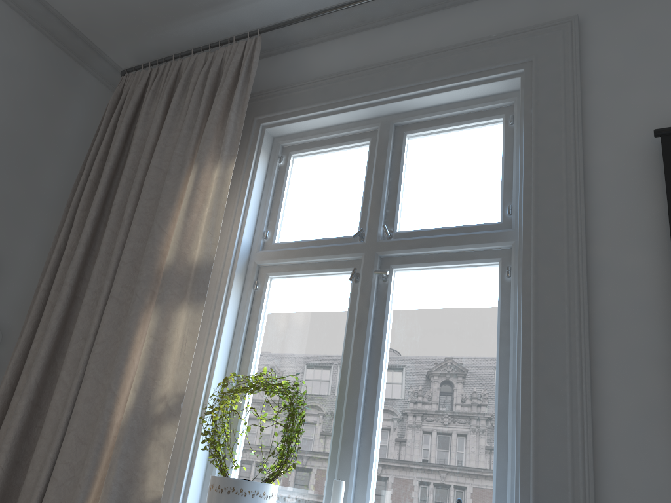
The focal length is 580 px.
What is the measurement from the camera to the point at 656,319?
4.88 ft

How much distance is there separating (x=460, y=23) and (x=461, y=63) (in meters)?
0.21

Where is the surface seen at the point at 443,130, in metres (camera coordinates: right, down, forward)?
(0.40, -0.50, 2.18)

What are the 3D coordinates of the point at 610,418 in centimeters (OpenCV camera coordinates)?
(68, 39, 144)

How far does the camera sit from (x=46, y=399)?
6.83 ft

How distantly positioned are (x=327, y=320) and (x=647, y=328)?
3.35 ft

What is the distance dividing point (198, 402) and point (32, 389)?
57 centimetres

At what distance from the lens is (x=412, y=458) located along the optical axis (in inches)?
68.9

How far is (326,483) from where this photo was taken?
182 centimetres

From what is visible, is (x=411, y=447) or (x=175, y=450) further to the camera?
(x=175, y=450)

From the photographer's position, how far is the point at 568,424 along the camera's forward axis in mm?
1462

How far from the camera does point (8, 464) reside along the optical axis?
192 centimetres

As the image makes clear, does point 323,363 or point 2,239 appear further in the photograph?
point 2,239

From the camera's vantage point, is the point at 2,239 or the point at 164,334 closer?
the point at 164,334

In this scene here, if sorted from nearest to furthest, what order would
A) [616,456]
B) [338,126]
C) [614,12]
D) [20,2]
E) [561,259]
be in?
[616,456] → [561,259] → [614,12] → [338,126] → [20,2]

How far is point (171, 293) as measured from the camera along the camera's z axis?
77.7 inches

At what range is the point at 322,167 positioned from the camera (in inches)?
94.0

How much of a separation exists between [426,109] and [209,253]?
97 centimetres

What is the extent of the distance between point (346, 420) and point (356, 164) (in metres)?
1.01

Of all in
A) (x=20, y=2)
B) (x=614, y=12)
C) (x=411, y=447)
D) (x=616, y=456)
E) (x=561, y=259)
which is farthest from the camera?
(x=20, y=2)

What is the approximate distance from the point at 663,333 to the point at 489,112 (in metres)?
0.99

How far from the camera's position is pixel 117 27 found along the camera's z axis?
2694 mm

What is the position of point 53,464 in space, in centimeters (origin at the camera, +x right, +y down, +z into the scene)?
(-91, 65, 187)
